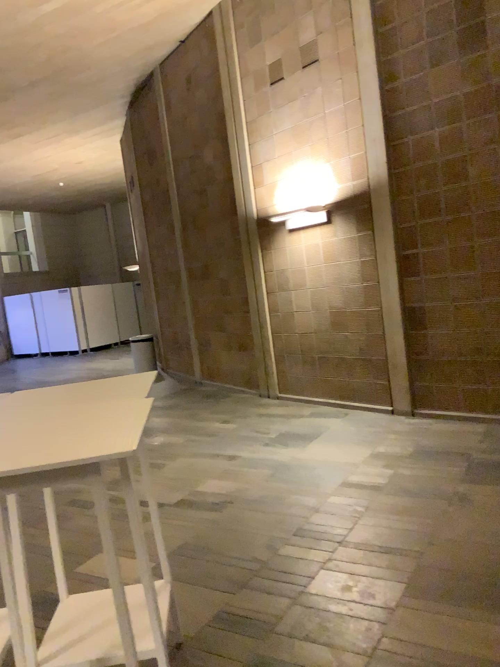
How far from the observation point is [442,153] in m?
4.85

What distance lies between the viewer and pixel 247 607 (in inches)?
102

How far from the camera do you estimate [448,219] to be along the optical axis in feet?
16.0

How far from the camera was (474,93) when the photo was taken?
4570mm

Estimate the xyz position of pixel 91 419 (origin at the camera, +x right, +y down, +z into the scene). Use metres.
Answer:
(-0.44, 0.26, 1.54)

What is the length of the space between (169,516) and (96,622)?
5.40 ft

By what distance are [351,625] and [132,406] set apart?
1476 mm

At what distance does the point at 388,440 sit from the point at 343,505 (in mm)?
1304

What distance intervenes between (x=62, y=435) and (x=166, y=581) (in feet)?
3.54

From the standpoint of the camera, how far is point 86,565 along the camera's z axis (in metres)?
2.84

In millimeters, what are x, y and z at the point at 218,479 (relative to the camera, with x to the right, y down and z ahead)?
(-233, 1184, 4273)

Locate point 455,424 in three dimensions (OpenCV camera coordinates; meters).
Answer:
(1.84, 0.87, 4.91)

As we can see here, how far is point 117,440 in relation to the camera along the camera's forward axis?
1315mm

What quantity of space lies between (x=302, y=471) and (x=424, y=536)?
1331mm

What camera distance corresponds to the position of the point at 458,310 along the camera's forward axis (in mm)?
4914

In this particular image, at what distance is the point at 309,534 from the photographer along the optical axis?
321 cm

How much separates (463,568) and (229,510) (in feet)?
5.04

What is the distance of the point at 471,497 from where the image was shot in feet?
11.3
